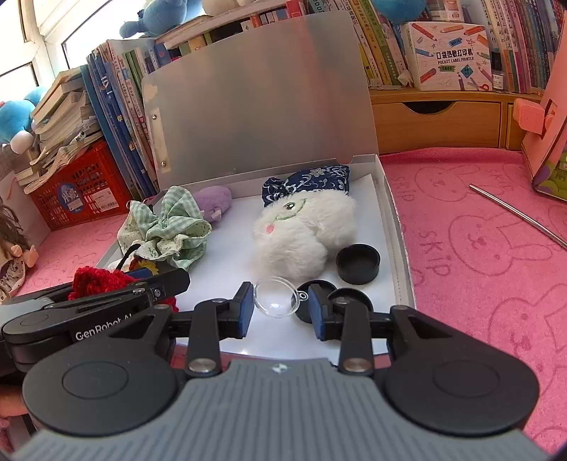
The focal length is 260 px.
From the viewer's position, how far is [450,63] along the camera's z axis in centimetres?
23.9

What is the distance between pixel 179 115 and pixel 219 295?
0.263 metres

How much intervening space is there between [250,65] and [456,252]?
0.308 metres

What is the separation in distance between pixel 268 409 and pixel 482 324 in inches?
6.52

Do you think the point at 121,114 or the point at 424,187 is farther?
the point at 121,114

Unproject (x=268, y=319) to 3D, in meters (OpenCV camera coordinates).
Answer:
(-0.009, 0.068, 0.184)

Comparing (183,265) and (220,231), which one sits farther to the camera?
(220,231)

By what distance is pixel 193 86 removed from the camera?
31.5cm

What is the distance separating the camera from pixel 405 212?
241 millimetres

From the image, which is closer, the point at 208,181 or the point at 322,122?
the point at 322,122

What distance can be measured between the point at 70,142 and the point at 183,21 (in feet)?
0.896

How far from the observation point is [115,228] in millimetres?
391

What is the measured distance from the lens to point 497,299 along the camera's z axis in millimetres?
138

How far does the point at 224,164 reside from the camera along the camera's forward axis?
0.344 meters

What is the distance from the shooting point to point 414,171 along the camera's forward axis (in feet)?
0.973

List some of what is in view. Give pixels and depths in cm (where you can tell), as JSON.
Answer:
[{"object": "white plush", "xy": [301, 231], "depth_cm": 19.9}, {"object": "blue patterned pouch", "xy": [308, 181], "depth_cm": 26.3}, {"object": "small purple plush", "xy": [212, 198], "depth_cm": 29.8}, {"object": "metal rod", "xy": [517, 212]}, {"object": "doll", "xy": [13, 248]}, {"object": "clear plastic dome", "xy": [276, 298]}]

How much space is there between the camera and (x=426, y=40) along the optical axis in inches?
9.12

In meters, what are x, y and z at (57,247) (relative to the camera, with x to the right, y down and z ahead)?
(-0.479, 0.048, 0.417)
